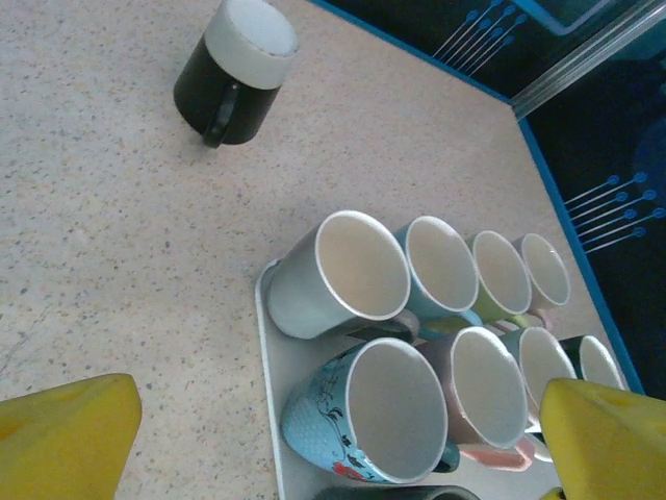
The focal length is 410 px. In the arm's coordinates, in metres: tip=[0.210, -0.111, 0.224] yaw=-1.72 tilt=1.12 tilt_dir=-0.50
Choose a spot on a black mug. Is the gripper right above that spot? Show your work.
Black mug: at (234, 73)
Going straight down, the gripper lands at: (137, 450)
Gap right in the image ≈ -0.008 m (measured in the arm's xy plane; from this camera angle, the point appears right of the landing spot)
Gap up in the image ≈ 0.267 m
Image right, in the arm's axes = (cos(yaw), sin(yaw)) = (cos(-1.72), sin(-1.72)) = (-0.149, -0.989)
Image up, in the arm's axes = (-sin(yaw), cos(yaw)) = (0.989, -0.149)
Move = gap right × image right + gap up × image up = -0.008 × (-0.149, -0.989) + 0.267 × (0.989, -0.149) = (0.265, -0.032) m
New position = tip + move = (0.210, -0.111) + (0.265, -0.032) = (0.475, -0.143) m
Distance to move = √(0.265² + (-0.032)²) = 0.267 m
Lined up (within 0.02 m)? 0.267 ≥ 0.02, so no
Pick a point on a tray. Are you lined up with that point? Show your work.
Tray: at (289, 358)
Going straight down, the gripper lands at: (137, 450)
Gap right in the image ≈ 0.098 m
Gap up in the image ≈ 0.072 m
Image right, in the arm's axes = (cos(yaw), sin(yaw)) = (cos(-1.72), sin(-1.72)) = (-0.149, -0.989)
Image up, in the arm's axes = (-sin(yaw), cos(yaw)) = (0.989, -0.149)
Move = gap right × image right + gap up × image up = 0.098 × (-0.149, -0.989) + 0.072 × (0.989, -0.149) = (0.057, -0.108) m
New position = tip + move = (0.210, -0.111) + (0.057, -0.108) = (0.267, -0.219) m
Distance to move = √(0.057² + (-0.108)²) = 0.122 m
Lined up (within 0.02 m)? 0.122 ≥ 0.02, so no
